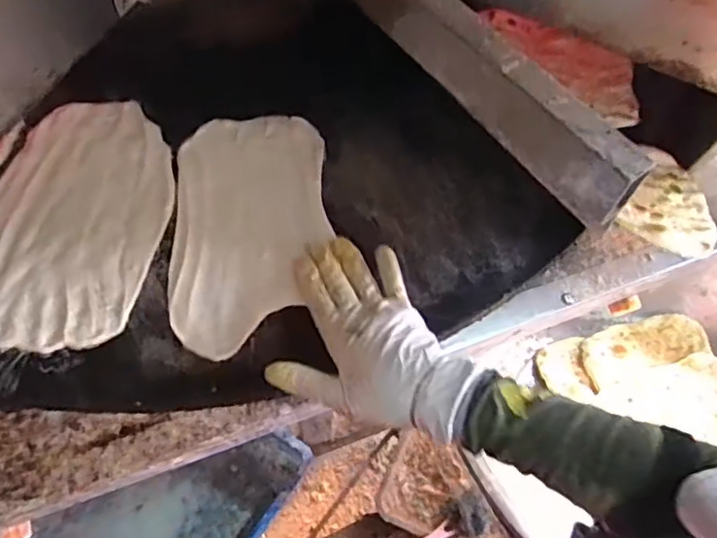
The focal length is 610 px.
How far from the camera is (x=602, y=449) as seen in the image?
14.84 inches

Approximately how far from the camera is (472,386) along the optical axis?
41.4cm

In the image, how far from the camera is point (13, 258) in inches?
20.17

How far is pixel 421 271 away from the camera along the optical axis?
55.7 centimetres

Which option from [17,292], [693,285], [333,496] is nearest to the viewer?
[17,292]

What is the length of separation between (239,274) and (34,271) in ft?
0.541

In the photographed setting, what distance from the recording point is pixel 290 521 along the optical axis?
4.295 feet

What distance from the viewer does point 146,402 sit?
484mm

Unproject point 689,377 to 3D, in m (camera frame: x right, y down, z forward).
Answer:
(0.516, 0.169, 0.934)

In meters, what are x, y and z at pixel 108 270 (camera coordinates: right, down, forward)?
(-0.209, 0.001, 0.516)

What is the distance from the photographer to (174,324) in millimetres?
506

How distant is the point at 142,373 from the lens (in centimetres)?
48.8

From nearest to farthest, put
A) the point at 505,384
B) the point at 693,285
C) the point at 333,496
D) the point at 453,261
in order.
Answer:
the point at 505,384, the point at 453,261, the point at 693,285, the point at 333,496

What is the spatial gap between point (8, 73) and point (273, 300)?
0.255 metres

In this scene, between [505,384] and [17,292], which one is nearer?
[505,384]

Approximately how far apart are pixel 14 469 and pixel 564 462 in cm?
44.1

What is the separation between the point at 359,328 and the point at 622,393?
2.039 feet

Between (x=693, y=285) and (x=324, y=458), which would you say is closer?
(x=693, y=285)

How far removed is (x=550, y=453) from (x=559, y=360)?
0.627m

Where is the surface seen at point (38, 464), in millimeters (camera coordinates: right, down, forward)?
(-269, 164, 520)

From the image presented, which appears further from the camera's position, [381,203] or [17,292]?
[381,203]

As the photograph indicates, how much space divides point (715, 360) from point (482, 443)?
29.36 inches

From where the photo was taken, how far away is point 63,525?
829 millimetres
